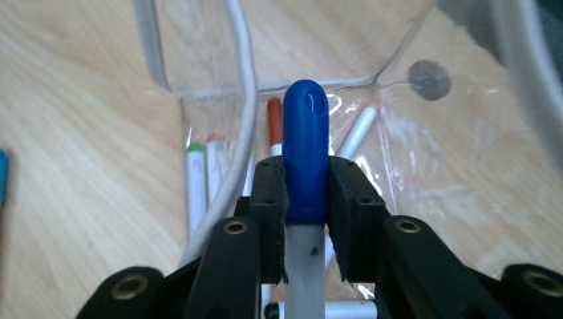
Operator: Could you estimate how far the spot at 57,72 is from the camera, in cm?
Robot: 27.2 cm
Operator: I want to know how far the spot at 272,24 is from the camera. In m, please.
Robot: 0.312 m
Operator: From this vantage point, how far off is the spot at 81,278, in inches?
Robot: 9.1 in
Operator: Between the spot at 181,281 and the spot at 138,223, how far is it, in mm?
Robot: 210 mm
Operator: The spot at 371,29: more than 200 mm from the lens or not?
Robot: Yes
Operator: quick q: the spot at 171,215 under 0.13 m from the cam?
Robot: No
